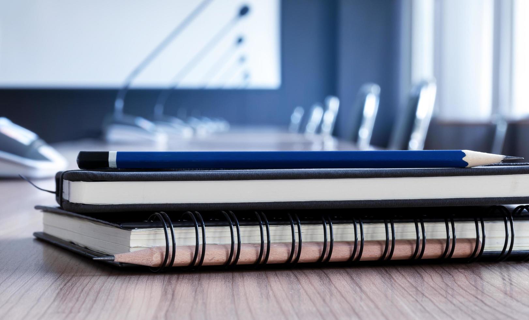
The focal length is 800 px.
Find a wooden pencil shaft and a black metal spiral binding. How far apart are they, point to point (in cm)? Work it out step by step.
Wooden pencil shaft: at (283, 251), depth ≈ 31.6 cm
Black metal spiral binding: at (330, 237), depth ≈ 32.1 cm
Difference in the image plane ≈ 2.0 cm
Depth difference = 32.1 - 31.6 = 0.5 cm
Total distance = sqrt(difference in the image plane^2 + depth difference^2) = sqrt(2.0^2 + 0.5^2) = 2.1 cm
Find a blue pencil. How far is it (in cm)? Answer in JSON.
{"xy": [290, 159], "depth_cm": 31.8}
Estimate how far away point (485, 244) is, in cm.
32.9
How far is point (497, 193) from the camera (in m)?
0.320
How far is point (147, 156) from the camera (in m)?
0.314
